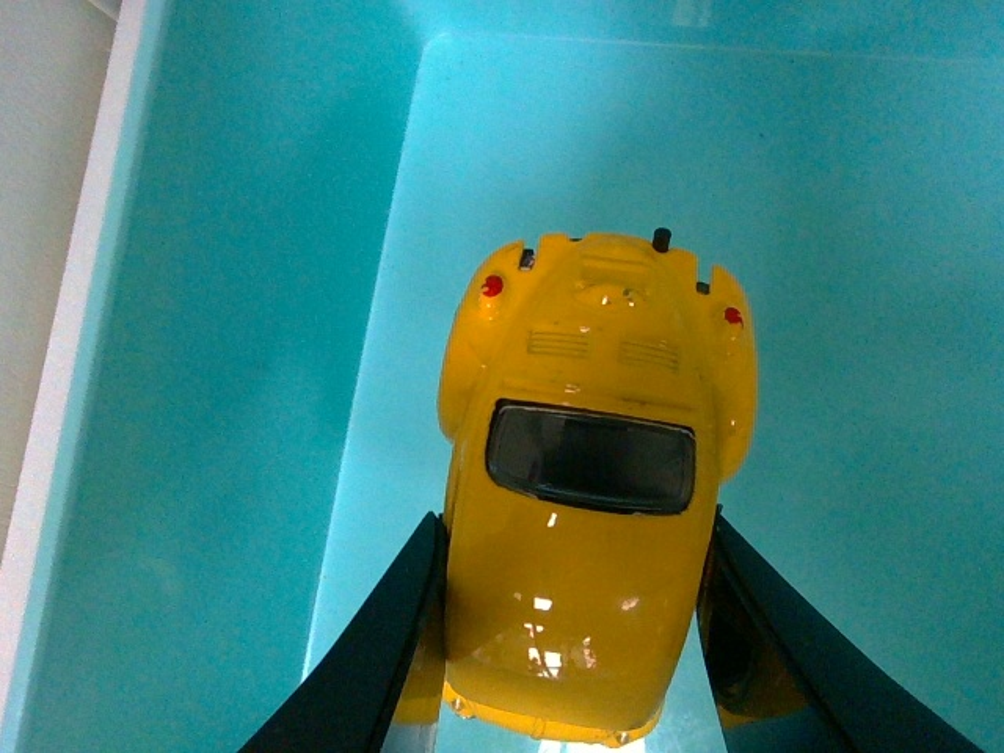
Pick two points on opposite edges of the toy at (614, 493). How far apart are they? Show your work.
True span ~ 3.5 cm
Opposite edges: (450, 460), (713, 513)
Span in the image = sqrt((713 - 450)**2 + (513 - 460)**2) = 268 px
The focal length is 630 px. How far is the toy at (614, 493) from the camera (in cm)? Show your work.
Depth = focal length * true span / span in the image = 630 * 3.5 / 268 = 8.2 cm
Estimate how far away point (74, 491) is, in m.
0.106
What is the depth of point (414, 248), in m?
0.207
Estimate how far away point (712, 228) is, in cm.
19.2
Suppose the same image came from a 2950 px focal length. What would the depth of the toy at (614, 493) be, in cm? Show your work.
Depth = focal length * true span / span in the image = 2950 * 3.5 / 268 = 38.5 cm
